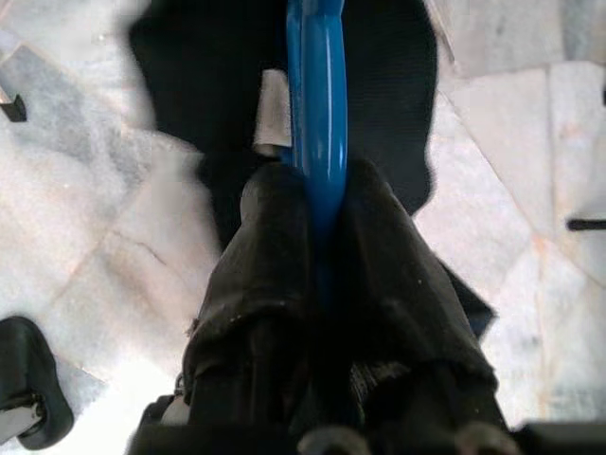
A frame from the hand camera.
Out of the spot at pixel x=121, y=281 and the spot at pixel x=508, y=297, which one is the farther away? Reply in plain English.
The spot at pixel x=508, y=297 is further.
Out of the spot at pixel x=111, y=288 and the spot at pixel x=220, y=399, which one is the farther away? Reply in plain English.
The spot at pixel x=111, y=288 is further.
Out of the spot at pixel x=24, y=261 and the spot at pixel x=519, y=209, which one is the farther away? Reply in plain English.
The spot at pixel x=519, y=209 is further.
